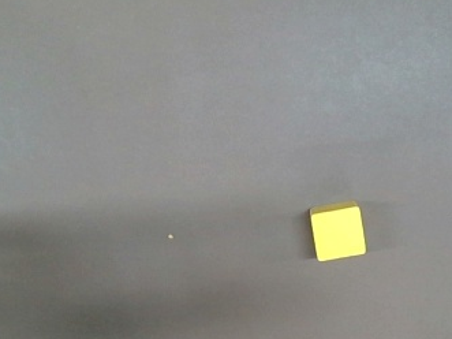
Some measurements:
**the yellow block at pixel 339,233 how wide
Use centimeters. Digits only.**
5.1

